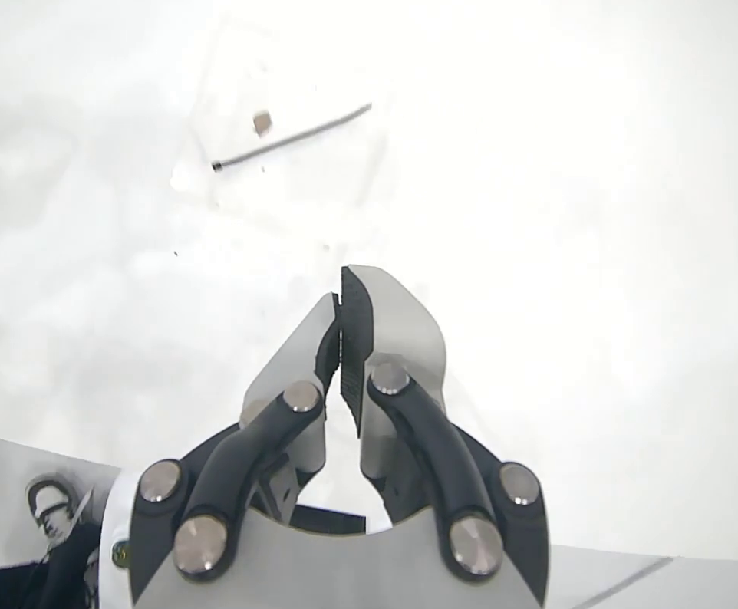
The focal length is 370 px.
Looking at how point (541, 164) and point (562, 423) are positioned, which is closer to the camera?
point (541, 164)

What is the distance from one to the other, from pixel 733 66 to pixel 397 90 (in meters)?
0.21

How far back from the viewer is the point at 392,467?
86 millimetres

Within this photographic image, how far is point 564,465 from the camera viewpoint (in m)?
0.25

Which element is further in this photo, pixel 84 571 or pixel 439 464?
pixel 84 571

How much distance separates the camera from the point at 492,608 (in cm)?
5.7

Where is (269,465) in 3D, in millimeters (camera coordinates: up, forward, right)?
(-32, 74, -20)

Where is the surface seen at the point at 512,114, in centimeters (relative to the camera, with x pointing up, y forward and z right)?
(11.0, 21.3, 8.4)

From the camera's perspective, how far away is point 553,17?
0.20 meters

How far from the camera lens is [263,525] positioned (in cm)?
6.5

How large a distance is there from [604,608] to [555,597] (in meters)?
0.14

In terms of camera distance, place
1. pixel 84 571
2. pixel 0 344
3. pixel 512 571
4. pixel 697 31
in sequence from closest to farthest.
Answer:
pixel 512 571 → pixel 697 31 → pixel 0 344 → pixel 84 571

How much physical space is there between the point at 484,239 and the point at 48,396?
1.015ft

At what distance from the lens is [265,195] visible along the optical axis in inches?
8.75

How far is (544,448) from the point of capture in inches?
9.80

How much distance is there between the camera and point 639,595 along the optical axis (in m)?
0.99

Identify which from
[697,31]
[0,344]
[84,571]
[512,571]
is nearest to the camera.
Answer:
[512,571]

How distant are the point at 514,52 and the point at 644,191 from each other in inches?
4.50

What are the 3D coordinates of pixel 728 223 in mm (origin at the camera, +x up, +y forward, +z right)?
(48, 222, 223)

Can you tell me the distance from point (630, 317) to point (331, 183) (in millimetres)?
203

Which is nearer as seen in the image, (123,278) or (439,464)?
(439,464)

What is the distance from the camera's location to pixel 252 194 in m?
0.22

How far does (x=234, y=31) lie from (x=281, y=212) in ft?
0.38
